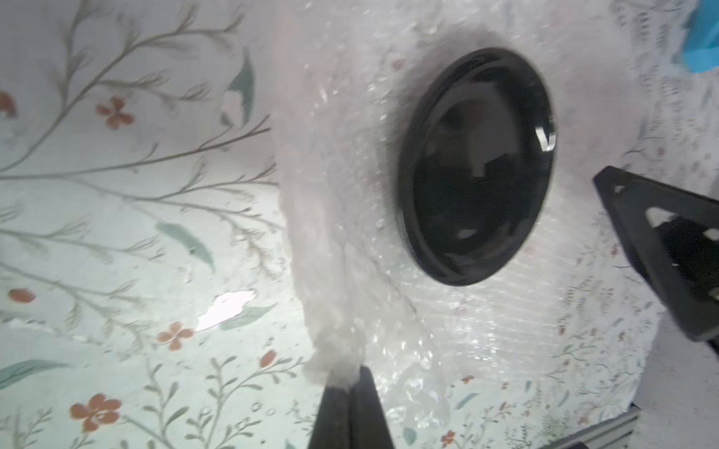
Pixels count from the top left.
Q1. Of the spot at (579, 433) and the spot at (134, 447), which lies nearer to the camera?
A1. The spot at (134, 447) is the nearer one.

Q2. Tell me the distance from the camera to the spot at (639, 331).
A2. Its depth is about 0.482 metres.

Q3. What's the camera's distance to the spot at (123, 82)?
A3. Looks like 0.123 metres.

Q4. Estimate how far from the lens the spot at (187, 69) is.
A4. Maybe 0.131 metres.

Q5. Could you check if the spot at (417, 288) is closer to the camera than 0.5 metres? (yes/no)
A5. yes

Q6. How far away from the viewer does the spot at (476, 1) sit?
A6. I'd estimate 0.185 metres.

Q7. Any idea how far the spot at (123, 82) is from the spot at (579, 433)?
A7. The distance is about 0.645 metres.

